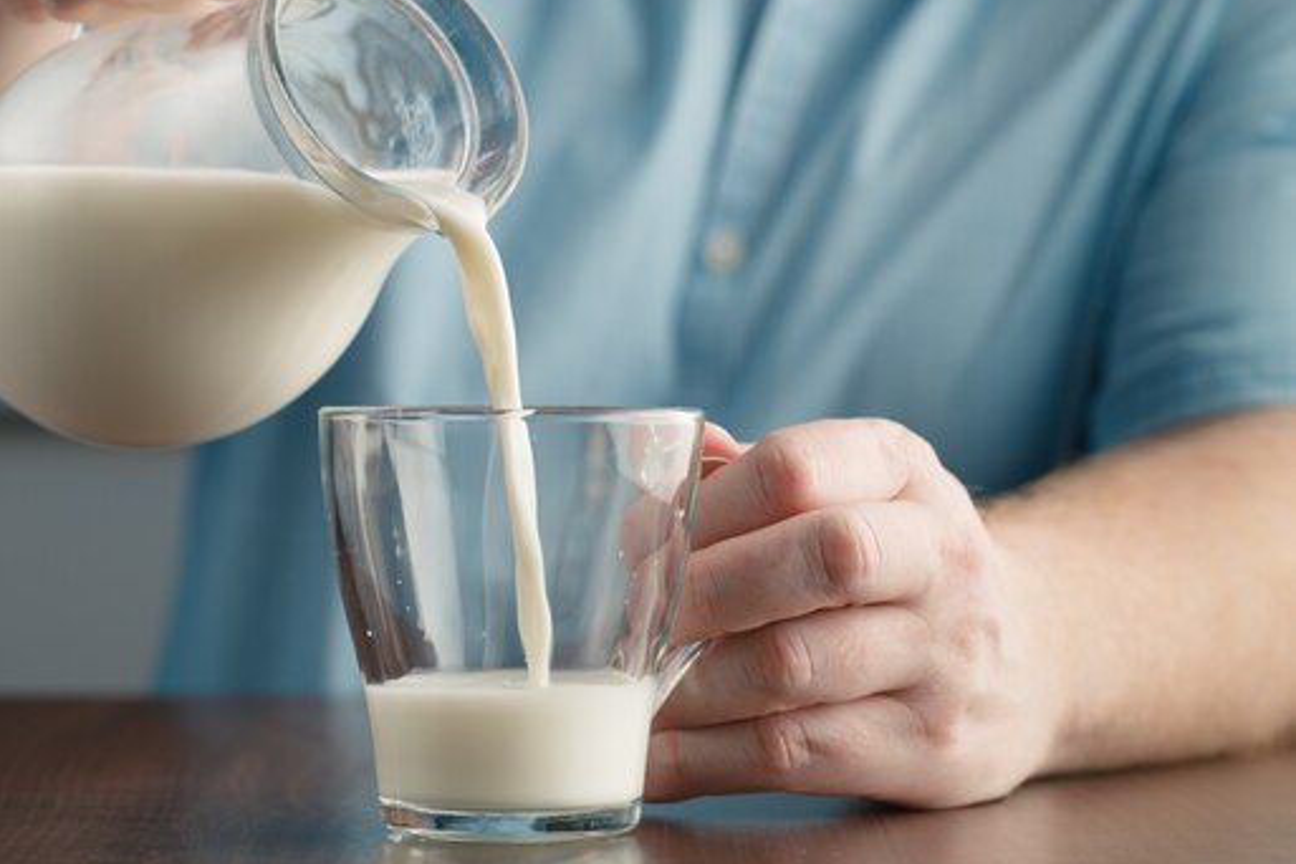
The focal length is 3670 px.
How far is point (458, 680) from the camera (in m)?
0.83
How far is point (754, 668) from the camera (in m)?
0.89
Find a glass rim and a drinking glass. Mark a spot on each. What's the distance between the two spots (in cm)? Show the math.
Glass rim: at (501, 415), depth ~ 82.0 cm
Drinking glass: at (471, 610), depth ~ 82.9 cm
Offset across the image ~ 4.5 cm
Depth offset = 82.9 - 82.0 = 0.9 cm
Straight-line distance = sqrt(offset across the image**2 + depth offset**2) = sqrt(4.5**2 + 0.9**2) = 4.6 cm
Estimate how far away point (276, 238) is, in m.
0.89
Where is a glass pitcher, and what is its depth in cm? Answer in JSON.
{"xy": [218, 195], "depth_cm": 89.0}
